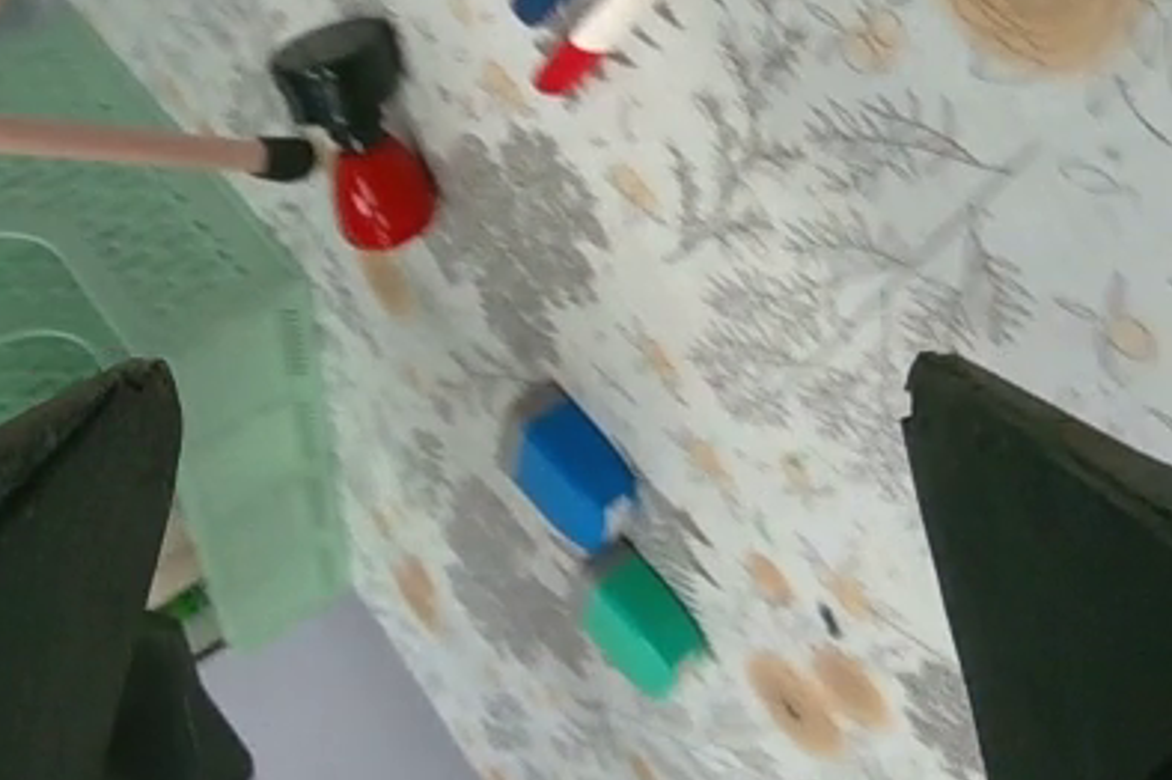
Operator: gripper aperture needed for the blue block? Answer in a sentence.
Robot: That'd be about 45 millimeters.
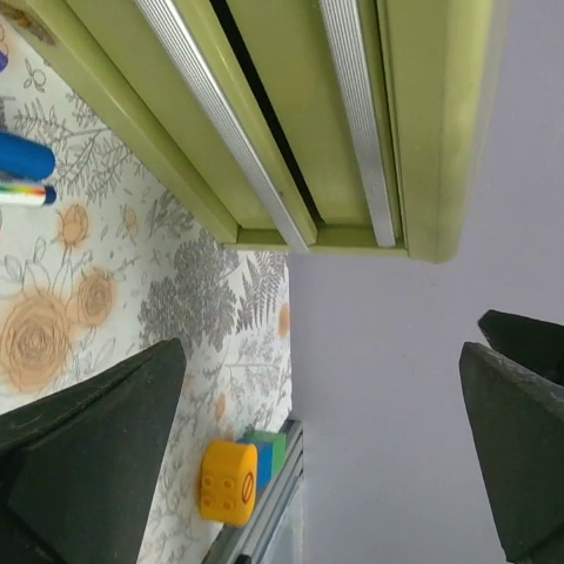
Operator: gripper aperture needed for the block located at (228, 481)? Answer in a sentence.
Robot: That'd be about 44 millimeters.
